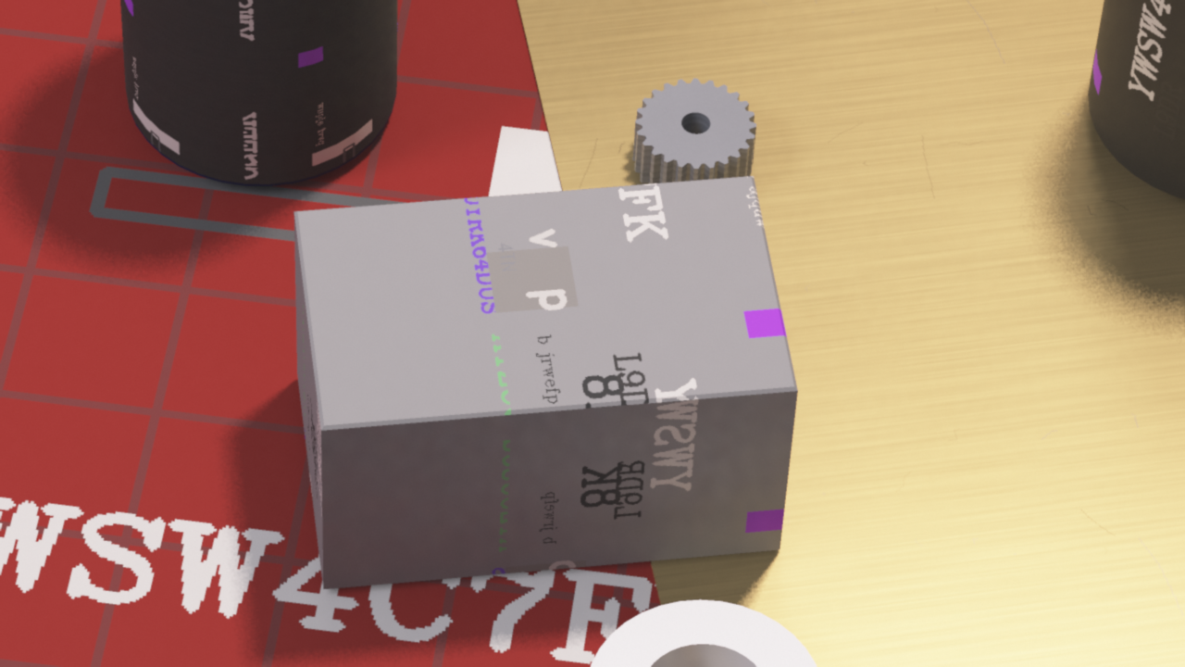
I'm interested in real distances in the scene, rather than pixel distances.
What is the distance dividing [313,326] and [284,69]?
0.103 m

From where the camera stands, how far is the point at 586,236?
1.165 metres

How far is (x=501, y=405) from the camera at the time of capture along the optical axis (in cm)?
113.0

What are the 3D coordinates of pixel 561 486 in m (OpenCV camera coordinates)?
(-0.008, 0.038, 1.154)

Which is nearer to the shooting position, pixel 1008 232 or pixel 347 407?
pixel 347 407

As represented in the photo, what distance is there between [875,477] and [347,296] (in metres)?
0.151

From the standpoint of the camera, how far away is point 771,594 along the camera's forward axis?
3.868 ft

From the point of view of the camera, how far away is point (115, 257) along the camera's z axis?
4.077 feet

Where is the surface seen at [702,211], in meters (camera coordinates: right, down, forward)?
(0.028, -0.031, 1.171)

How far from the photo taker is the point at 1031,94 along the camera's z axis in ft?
4.234

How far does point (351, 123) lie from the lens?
1250 mm

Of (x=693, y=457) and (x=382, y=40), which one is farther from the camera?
(x=382, y=40)

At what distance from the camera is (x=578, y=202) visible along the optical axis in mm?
1172

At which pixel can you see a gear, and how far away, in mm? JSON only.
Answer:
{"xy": [693, 134], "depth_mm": 1256}

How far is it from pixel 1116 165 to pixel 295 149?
224 millimetres

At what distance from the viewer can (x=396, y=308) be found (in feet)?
3.765

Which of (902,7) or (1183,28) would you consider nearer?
(1183,28)

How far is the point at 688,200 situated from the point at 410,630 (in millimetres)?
128
